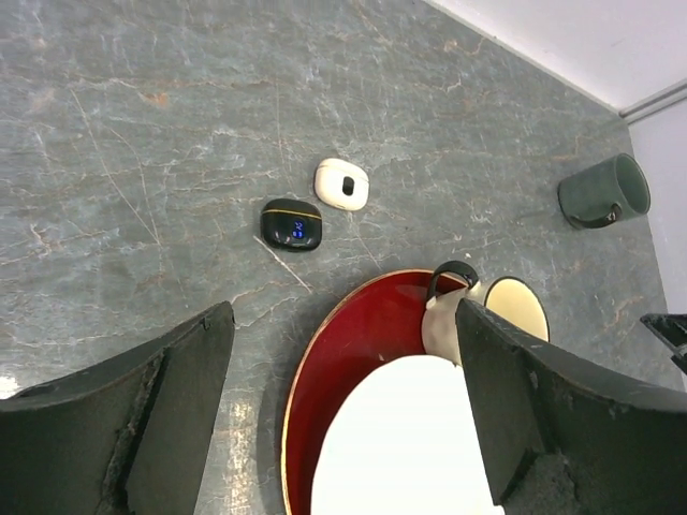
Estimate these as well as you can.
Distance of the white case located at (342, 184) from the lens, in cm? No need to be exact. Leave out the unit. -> 38
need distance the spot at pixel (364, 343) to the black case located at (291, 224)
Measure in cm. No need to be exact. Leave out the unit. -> 12
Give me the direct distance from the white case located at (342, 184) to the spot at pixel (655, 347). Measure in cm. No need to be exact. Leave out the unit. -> 62
